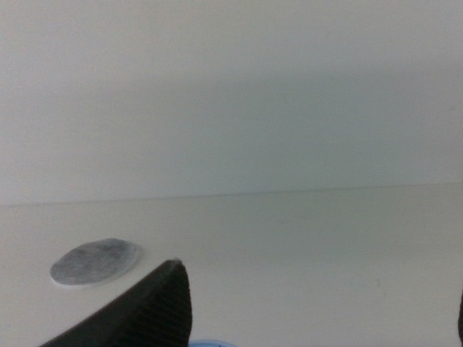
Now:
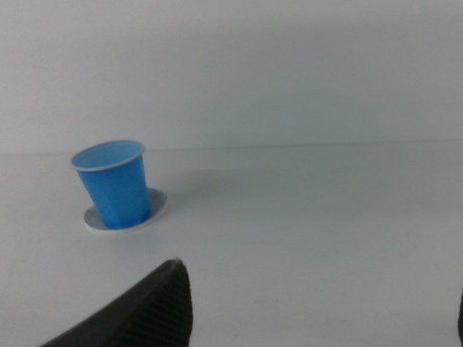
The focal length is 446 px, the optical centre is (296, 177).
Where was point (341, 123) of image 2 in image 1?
[311, 170]
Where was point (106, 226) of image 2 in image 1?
[72, 281]
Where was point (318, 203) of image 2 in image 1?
[288, 251]
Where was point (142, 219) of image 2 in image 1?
[110, 273]
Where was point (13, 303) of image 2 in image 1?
out of view
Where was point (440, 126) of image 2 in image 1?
[405, 172]
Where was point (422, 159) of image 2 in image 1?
[390, 205]
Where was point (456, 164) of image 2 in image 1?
[421, 210]
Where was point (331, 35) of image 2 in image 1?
[299, 88]
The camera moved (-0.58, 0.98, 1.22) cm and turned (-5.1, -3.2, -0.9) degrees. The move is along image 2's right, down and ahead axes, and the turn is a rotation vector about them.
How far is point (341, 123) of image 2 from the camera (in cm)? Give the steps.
Match in image 1: (311, 170)
Lens distortion: small
With the camera's turn undone = (311, 170) rotated by (5.1, 3.2, 0.9) degrees = (337, 130)
Shift in y = 130 − 123 = 7 px, too small to triangulate
Depth by eye ≈ 63.4 cm
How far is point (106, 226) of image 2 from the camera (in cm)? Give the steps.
Match in image 1: (72, 281)
Lens distortion: small
With the camera's turn undone = (72, 281) rotated by (5.1, 3.2, 0.9) degrees = (104, 235)
Shift in y = 235 − 226 = 9 px, too small to triangulate
Depth by eye ≈ 49.2 cm
